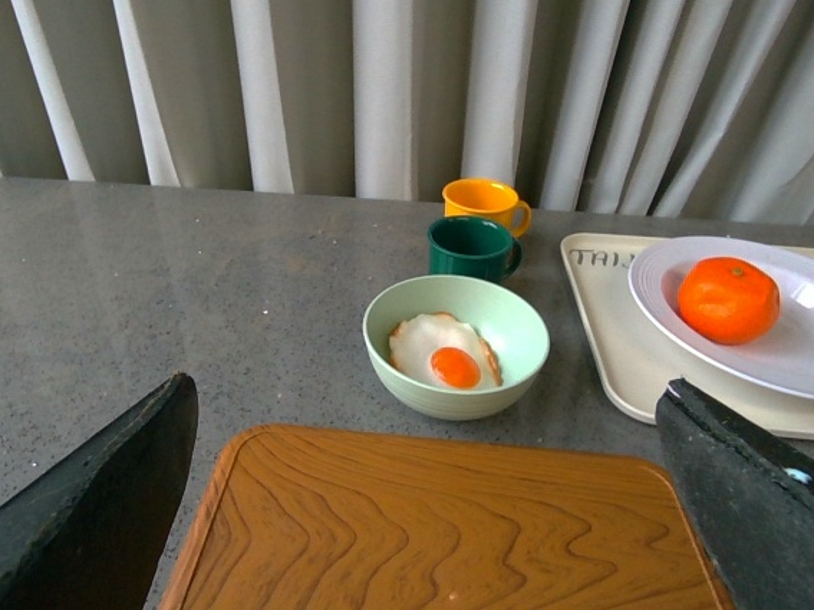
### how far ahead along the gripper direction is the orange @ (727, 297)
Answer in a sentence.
In the pointing direction, the distance still to close between the jaws and the orange @ (727, 297) is 12.0 inches.

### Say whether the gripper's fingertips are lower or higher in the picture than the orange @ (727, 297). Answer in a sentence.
In the picture, the gripper's fingertips appear lower than the orange @ (727, 297).

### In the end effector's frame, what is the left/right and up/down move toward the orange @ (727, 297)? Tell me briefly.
Shift 10.9 inches right and 6.9 inches down.

